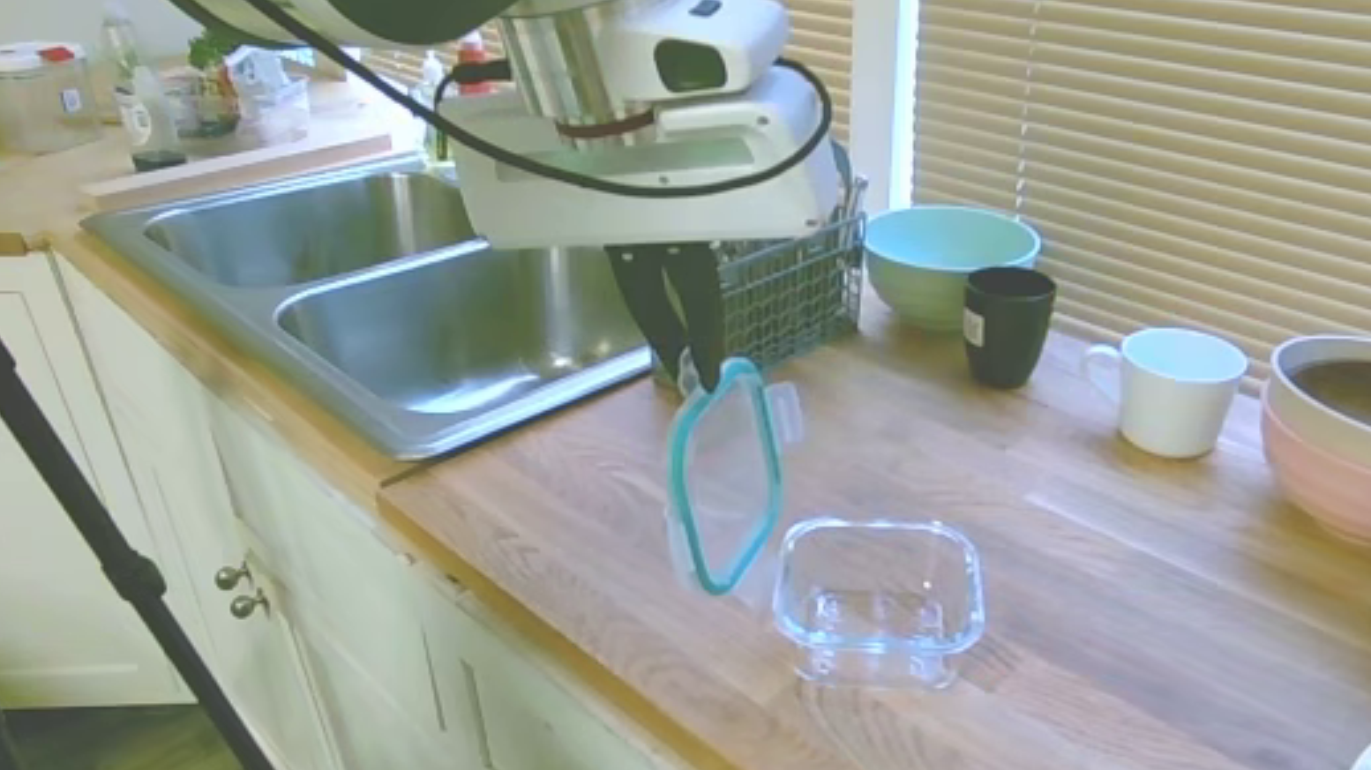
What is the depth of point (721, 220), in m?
0.512
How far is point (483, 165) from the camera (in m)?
0.533
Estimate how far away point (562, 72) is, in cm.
45.8
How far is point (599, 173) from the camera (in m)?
0.516
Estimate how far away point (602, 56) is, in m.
0.452
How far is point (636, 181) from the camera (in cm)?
51.2
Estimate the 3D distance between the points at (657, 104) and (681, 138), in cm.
2.3
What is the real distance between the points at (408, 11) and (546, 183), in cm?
15.8
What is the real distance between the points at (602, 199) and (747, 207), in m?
0.078
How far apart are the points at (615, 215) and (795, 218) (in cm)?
9.6
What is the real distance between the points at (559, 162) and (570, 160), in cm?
0.7
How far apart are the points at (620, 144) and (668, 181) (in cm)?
2.9
